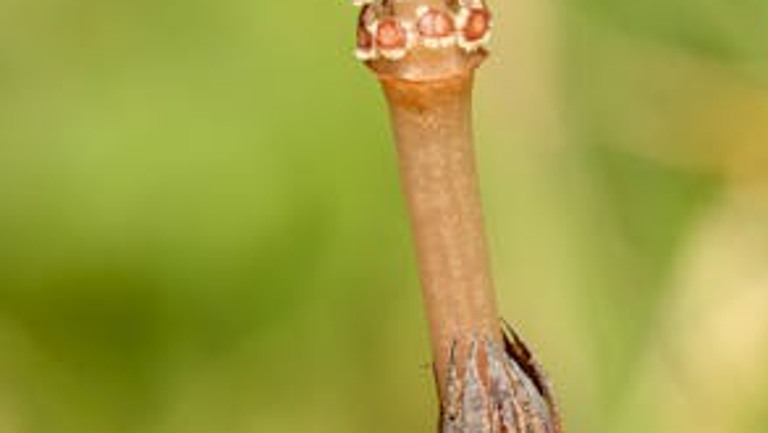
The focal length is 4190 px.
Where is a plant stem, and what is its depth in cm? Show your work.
Pixel: (444, 208)
Opposite edges: (428, 80), (444, 392)
Size in the image = √((444 − 428)² + (392 − 80)²) = 312 px
True size ≈ 1.9 cm
Distance from the camera = focal length × true size / size in the image = 4190 × 1.9 / 312 = 25.5 cm
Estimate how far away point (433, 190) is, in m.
0.25
